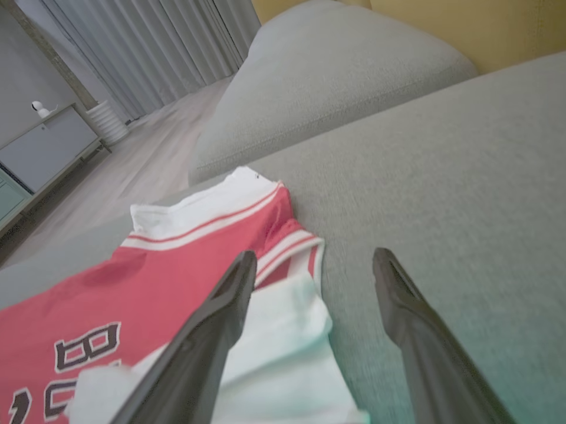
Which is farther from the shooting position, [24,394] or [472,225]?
[24,394]

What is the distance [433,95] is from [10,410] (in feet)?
1.498

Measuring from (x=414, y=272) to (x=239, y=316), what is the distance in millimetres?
100

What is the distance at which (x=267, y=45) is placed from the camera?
115.4cm

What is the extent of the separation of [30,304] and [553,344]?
395mm

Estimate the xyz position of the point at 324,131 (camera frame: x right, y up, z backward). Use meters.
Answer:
(0.071, 0.137, -0.502)

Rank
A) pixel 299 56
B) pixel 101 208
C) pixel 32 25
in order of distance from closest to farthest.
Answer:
pixel 299 56, pixel 101 208, pixel 32 25

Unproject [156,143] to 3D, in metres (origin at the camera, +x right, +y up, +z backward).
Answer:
(-0.988, 0.535, -2.428)

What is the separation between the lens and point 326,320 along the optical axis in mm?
137

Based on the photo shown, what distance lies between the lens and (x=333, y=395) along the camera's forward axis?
115 mm

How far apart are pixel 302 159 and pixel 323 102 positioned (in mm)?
250

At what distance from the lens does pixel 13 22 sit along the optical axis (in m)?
2.739

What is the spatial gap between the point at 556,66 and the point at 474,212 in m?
0.229

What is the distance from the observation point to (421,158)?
214 millimetres

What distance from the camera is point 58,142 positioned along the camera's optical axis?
243.1cm

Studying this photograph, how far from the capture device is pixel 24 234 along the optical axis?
6.875 ft

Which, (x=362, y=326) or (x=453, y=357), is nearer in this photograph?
(x=453, y=357)

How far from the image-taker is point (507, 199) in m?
0.153

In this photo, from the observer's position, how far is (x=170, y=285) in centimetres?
21.3

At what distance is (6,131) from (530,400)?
10.734 feet

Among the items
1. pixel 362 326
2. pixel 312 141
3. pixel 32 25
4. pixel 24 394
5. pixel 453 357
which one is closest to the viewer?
pixel 453 357

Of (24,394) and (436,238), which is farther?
(24,394)

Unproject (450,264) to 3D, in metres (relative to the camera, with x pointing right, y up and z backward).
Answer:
(0.085, -0.026, -0.138)
